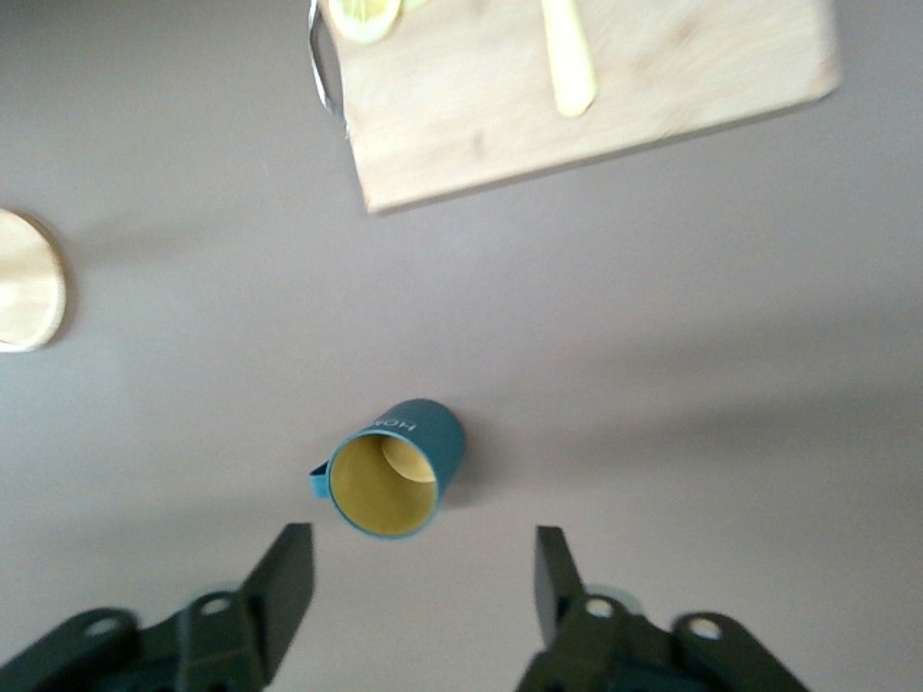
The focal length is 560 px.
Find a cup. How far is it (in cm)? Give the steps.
Pixel: (385, 479)
Edges: (347, 519), (452, 414)
Apparent span = √((452 − 347)² + (519 − 414)²) = 148 px
Real span ≈ 11.4 cm
Depth = focal length × real span ÷ apparent span = 560 × 11.4 ÷ 148 = 43.1 cm
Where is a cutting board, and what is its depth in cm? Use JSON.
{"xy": [450, 111], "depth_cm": 41.3}
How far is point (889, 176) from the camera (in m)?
0.366
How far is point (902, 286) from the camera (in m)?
0.374
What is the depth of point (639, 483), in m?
0.438
